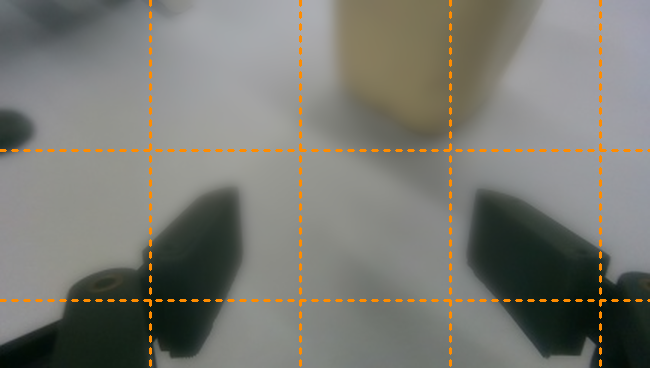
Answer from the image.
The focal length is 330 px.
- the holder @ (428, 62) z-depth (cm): 15
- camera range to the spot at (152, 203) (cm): 17
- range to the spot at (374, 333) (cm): 13
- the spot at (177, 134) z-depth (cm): 20
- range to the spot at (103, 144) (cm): 20
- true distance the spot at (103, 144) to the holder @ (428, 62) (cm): 19
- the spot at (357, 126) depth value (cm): 20
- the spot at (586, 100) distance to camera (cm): 20
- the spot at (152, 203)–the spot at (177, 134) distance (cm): 5
